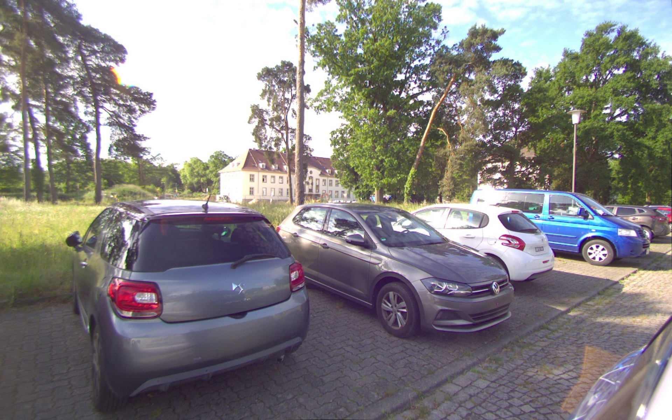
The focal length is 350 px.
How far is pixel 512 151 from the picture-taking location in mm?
45786

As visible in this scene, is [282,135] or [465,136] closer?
[465,136]

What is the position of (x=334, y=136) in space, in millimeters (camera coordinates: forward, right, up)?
(72591, 626, 13924)

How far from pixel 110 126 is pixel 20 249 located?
4136 centimetres

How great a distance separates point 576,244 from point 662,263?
103 inches

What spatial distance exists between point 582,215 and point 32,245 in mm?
13420

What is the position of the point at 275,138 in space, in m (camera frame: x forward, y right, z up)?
(53.76, -8.63, 10.02)

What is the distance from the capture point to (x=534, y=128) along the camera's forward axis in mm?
44878

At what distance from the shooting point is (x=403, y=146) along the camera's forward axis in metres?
43.8

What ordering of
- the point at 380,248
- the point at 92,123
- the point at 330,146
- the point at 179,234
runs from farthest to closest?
the point at 330,146
the point at 92,123
the point at 380,248
the point at 179,234

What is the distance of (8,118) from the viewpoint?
129 feet

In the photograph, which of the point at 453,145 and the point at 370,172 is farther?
the point at 370,172

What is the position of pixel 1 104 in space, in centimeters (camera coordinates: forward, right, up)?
(3803, -3613, 1072)

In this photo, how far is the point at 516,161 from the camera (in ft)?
161

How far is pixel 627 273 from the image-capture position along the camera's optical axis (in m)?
7.88

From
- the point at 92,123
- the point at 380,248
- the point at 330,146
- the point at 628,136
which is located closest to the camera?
the point at 380,248

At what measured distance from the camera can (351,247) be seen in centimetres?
466

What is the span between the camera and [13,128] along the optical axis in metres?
40.2

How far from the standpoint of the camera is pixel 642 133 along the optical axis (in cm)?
5346

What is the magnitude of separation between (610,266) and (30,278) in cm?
1194

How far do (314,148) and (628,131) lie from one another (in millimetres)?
42643

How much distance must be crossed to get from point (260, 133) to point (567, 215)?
47.8 m
